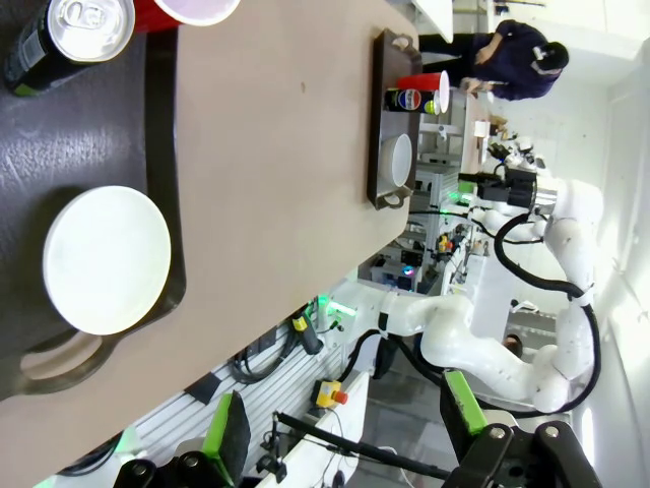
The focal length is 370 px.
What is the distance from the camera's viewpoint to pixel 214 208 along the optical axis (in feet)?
1.526

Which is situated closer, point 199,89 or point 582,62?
point 199,89

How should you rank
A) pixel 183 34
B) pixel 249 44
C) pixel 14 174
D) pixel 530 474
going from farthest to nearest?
pixel 249 44 > pixel 183 34 > pixel 14 174 > pixel 530 474

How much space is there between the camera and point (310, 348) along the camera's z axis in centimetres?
126.2

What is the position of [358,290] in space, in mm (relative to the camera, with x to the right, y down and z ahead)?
(169, 158, 1509)

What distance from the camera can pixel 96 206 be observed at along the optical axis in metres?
0.248

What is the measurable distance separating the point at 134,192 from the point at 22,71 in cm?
13.9

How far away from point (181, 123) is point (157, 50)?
0.094 m

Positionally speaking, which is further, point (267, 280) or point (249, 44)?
point (267, 280)

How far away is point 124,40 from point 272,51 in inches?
14.33

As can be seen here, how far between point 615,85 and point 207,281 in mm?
6150

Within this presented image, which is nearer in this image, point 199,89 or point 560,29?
point 199,89

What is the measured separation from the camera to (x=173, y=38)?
28.5 cm

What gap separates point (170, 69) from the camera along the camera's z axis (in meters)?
0.296

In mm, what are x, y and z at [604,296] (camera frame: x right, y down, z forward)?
(4061, 625, 4058)

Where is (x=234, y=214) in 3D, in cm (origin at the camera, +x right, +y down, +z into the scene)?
(-11.7, -5.4, 50.9)

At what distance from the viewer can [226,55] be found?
400mm

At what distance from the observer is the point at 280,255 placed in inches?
25.84

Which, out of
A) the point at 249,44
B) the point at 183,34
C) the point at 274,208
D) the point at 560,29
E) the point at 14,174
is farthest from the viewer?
the point at 560,29

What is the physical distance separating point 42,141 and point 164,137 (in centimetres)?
12.0

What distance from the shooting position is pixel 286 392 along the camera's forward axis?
1189 mm

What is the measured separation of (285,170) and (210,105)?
0.216m

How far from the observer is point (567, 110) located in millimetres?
4351
